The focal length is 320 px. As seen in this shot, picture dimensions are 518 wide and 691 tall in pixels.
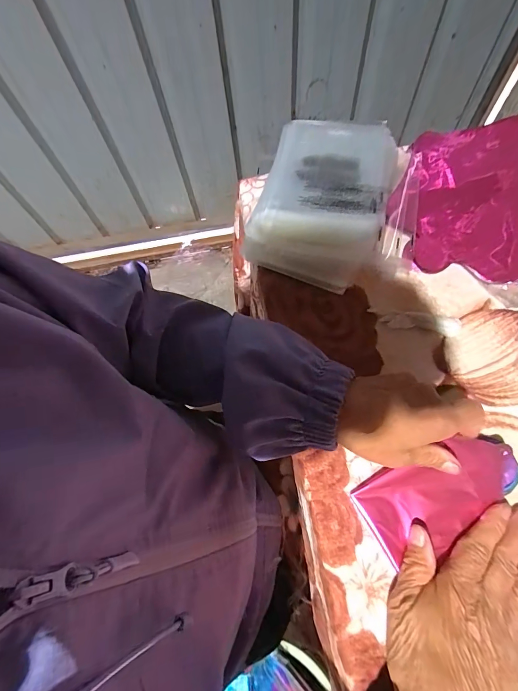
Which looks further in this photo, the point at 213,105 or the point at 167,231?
the point at 167,231

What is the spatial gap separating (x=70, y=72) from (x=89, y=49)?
0.141 m

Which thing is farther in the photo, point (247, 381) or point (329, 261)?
point (329, 261)

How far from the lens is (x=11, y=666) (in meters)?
0.113

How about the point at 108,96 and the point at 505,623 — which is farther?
the point at 108,96

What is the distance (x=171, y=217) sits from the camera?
140.5 centimetres

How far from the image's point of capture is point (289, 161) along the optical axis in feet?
1.399

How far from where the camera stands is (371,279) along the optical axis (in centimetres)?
36.9

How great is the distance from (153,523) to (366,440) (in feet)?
0.510

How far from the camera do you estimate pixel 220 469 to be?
0.300 metres

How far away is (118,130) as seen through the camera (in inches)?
44.42

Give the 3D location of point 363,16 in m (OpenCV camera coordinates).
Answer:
(0.349, -1.104, 1.086)

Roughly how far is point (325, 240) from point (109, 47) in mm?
915

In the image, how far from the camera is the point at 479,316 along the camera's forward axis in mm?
355

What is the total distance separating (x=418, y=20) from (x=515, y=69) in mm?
369

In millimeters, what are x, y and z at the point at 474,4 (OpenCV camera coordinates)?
(698, -1103, 1048)

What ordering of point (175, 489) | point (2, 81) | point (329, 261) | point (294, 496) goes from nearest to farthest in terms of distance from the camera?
point (175, 489), point (329, 261), point (294, 496), point (2, 81)

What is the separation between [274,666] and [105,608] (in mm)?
710

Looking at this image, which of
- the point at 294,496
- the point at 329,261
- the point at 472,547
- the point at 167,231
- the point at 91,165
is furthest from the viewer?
the point at 167,231

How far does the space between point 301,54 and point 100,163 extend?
0.847 m

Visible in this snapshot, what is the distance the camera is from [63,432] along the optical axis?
15.4 centimetres

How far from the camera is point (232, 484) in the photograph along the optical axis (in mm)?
308

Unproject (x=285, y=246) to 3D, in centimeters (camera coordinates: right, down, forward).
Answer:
(3.0, -11.4, 37.4)
